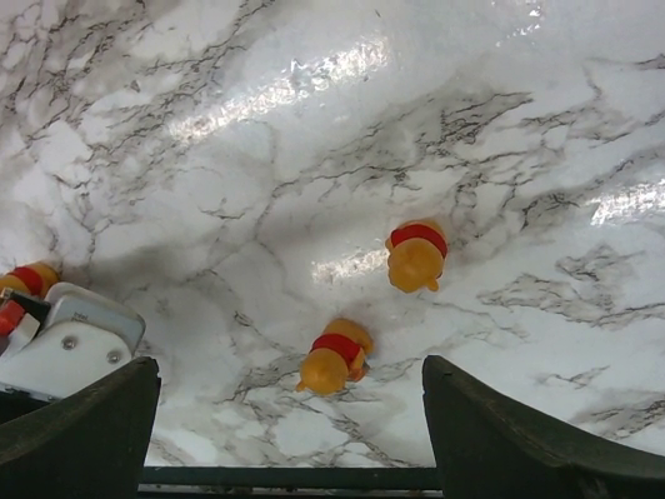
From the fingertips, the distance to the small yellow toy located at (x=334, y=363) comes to 0.117 m.
